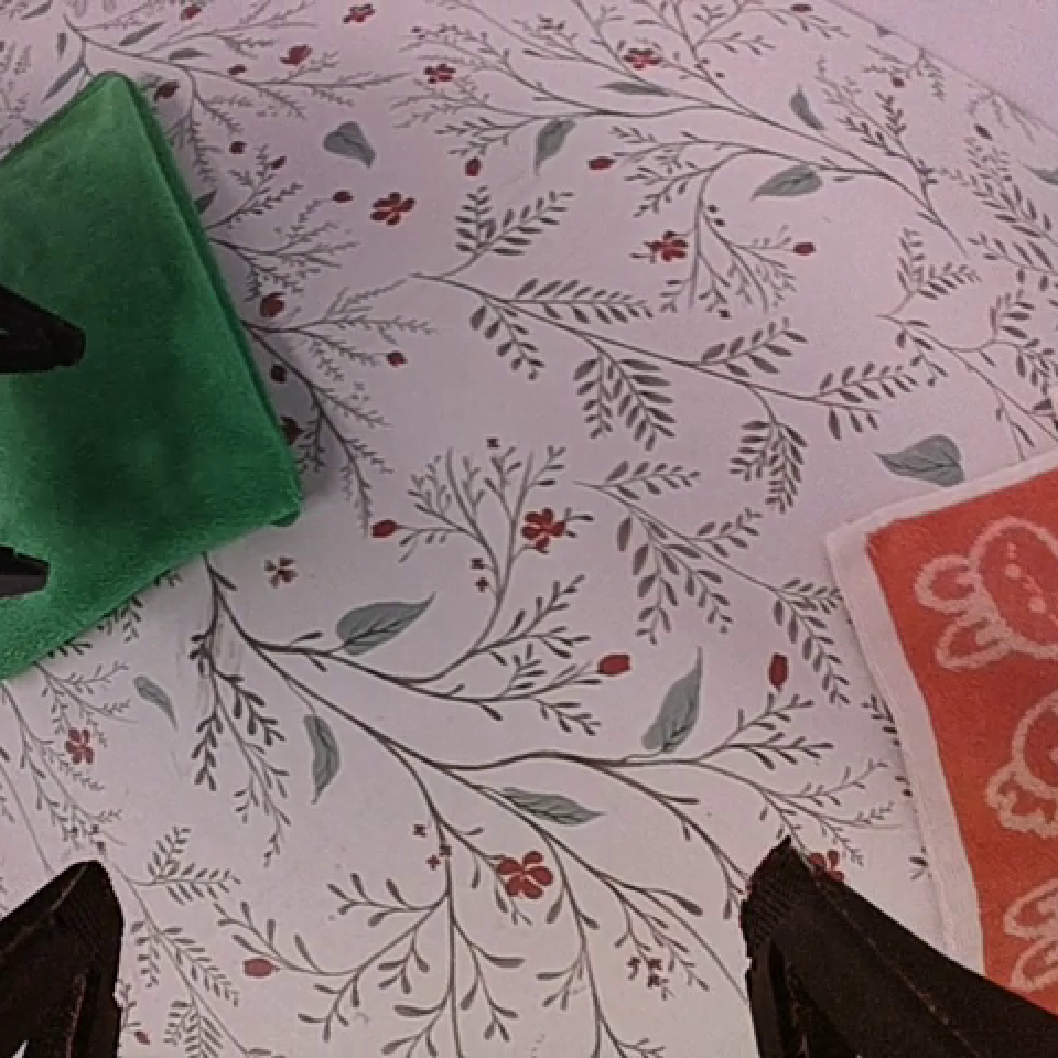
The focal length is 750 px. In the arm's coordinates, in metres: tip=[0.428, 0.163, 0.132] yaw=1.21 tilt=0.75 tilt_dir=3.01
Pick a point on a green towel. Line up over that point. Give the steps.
Green towel: at (120, 463)
Spot straight below the gripper: (521, 814)
Offset right in the picture ≈ -0.136 m
Offset up in the picture ≈ 0.120 m
Picture right, in the arm's axes = (cos(yaw), sin(yaw)) = (cos(1.21), sin(1.21)) = (0.353, 0.936)
Picture up, in the arm's axes = (-sin(yaw), cos(yaw)) = (-0.936, 0.353)
Move = offset right × picture right + offset up × picture up = -0.136 × (0.353, 0.936) + 0.120 × (-0.936, 0.353) = (-0.160, -0.085) m
Goal = tip + move = (0.428, 0.163) + (-0.160, -0.085) = (0.268, 0.078) m
Length of the move = √((-0.160)² + (-0.085)²) = 0.181 m
Lined up before the move (within 0.02 m)? 0.181 ≥ 0.02, so no
